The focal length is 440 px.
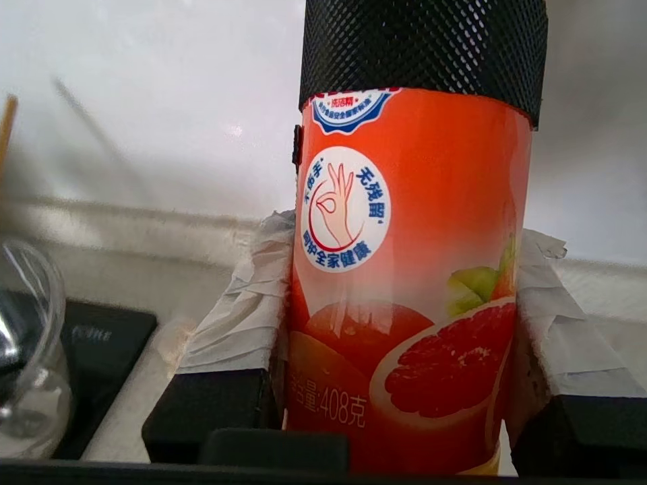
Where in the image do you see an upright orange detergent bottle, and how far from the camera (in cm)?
[408,283], 8.8 cm

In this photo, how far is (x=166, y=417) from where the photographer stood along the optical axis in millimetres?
77

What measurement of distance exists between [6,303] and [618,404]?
1.027ft

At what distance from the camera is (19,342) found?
0.287m

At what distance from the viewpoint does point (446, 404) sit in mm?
91

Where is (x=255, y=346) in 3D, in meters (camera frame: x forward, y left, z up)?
(0.091, 0.014, -0.021)

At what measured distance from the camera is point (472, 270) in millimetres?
88

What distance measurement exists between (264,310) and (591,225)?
27.3 centimetres

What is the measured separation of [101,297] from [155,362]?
0.285 ft

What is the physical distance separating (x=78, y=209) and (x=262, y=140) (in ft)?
0.604

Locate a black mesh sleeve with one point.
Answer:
[421, 46]

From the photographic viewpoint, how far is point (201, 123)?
29.9 cm

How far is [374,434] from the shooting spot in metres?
0.092

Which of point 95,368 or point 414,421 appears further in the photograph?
point 95,368

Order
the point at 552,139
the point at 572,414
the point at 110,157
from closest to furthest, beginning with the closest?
1. the point at 572,414
2. the point at 552,139
3. the point at 110,157

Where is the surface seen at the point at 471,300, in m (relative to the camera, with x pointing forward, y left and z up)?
(0.089, -0.031, -0.012)

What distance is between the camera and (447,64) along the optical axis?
0.083 metres

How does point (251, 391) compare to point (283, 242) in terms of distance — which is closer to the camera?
point (251, 391)

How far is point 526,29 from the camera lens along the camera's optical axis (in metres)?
0.088
